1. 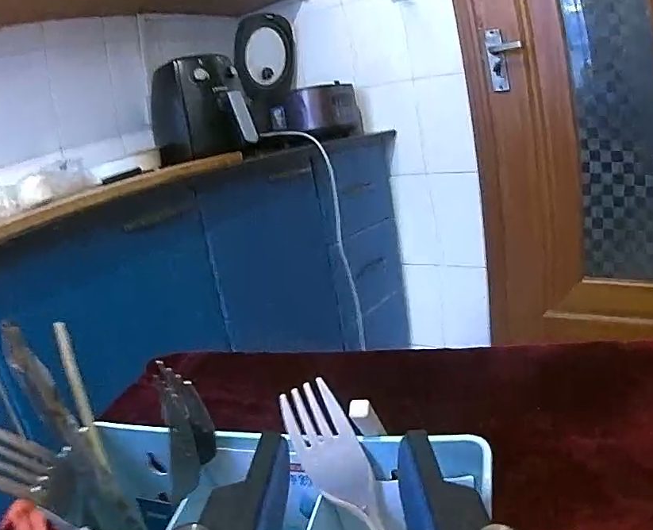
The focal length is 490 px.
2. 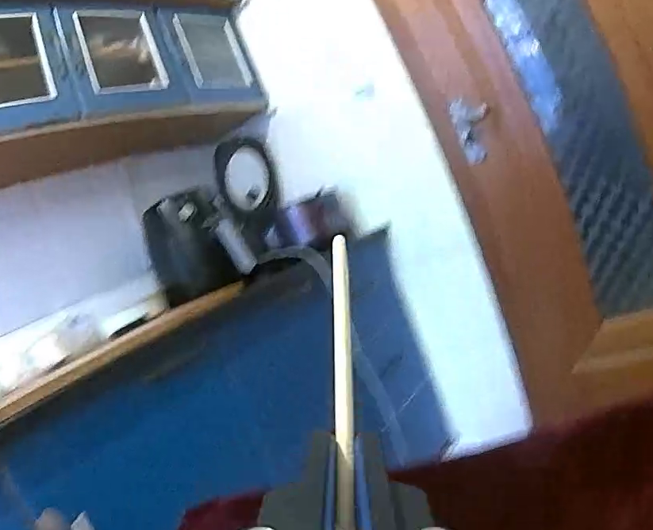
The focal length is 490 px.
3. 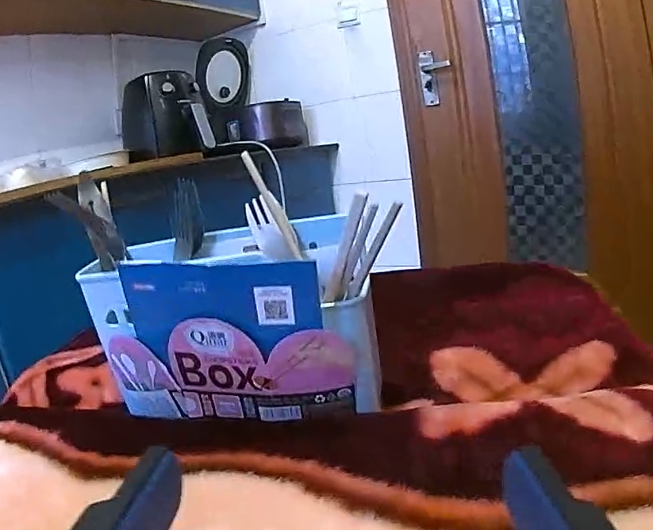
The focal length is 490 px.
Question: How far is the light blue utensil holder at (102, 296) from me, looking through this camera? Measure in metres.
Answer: ~0.308 meters

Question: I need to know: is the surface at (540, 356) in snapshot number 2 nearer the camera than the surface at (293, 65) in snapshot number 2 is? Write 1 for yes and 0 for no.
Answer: 1

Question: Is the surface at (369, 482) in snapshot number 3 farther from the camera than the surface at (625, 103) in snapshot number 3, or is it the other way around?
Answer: the surface at (625, 103) in snapshot number 3

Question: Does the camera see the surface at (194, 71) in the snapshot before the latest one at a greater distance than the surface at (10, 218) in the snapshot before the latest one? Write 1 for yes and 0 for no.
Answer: 1

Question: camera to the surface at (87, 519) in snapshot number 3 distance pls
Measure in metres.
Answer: ~0.075 meters

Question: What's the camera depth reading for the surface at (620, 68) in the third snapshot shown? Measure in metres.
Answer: ~1.155 meters

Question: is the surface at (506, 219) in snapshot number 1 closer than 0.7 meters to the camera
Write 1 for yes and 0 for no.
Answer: 0

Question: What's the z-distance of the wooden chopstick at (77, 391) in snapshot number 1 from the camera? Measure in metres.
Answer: ~0.218 meters

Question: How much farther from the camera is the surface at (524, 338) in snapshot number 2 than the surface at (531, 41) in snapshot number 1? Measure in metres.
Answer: 0.213 meters

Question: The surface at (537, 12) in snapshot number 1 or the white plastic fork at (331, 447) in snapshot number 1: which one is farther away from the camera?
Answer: the surface at (537, 12) in snapshot number 1

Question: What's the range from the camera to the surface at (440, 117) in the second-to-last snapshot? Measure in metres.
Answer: ~1.317 meters

